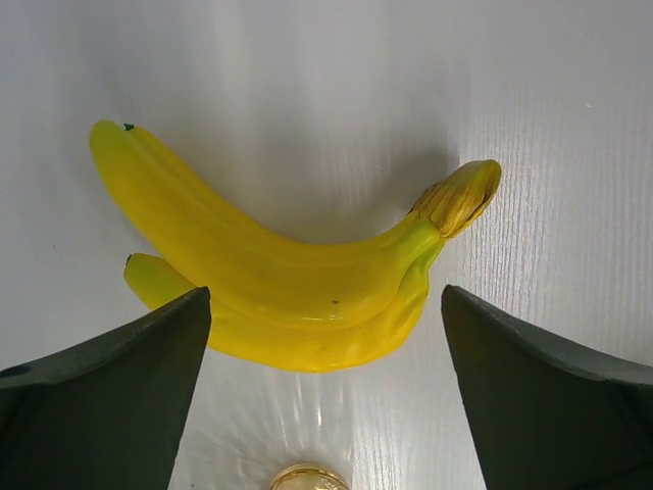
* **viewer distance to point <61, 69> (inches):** 8
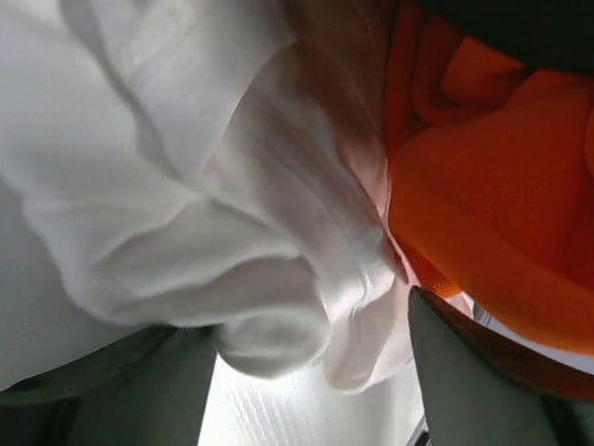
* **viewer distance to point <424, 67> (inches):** 6
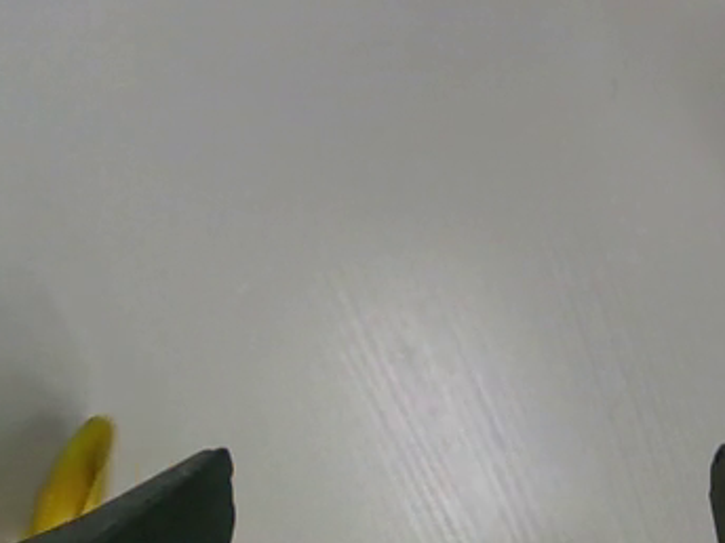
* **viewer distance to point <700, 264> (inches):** 15
